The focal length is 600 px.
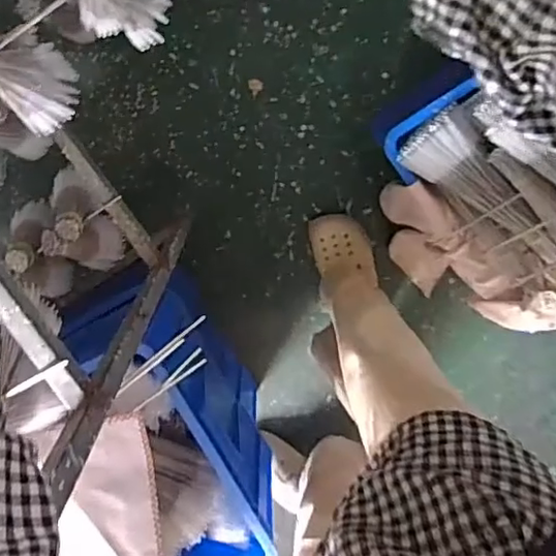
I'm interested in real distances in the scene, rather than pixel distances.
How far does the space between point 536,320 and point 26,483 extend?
0.882 metres

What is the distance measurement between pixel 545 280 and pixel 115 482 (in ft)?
2.339

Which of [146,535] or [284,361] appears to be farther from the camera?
[284,361]

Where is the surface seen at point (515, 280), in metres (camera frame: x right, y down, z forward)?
(0.362, -0.008, 1.040)

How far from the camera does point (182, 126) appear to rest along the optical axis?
47.21 inches

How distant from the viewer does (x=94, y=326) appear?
106.6cm

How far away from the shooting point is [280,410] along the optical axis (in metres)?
1.379

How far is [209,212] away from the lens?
1.276 meters

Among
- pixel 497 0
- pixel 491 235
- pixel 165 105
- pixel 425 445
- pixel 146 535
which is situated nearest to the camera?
pixel 497 0

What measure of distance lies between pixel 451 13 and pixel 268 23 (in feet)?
2.783

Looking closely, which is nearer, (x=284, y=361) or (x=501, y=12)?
(x=501, y=12)

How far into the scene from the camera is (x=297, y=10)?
112.2 centimetres

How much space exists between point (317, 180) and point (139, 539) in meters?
0.714

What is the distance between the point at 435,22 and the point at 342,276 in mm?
794

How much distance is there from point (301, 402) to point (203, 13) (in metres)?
0.833

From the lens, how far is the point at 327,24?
3.709 ft

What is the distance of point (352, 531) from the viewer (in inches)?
25.09

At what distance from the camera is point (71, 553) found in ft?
2.753

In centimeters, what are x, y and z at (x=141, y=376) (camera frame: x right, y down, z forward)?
(-19.3, 13.2, 85.0)

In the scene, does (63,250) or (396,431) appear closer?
(396,431)

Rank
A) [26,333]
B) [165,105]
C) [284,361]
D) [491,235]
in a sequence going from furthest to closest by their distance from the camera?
1. [284,361]
2. [165,105]
3. [491,235]
4. [26,333]

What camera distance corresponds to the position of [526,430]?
4.657 ft

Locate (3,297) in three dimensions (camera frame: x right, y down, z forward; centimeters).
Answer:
(-26.8, 1.9, 56.5)
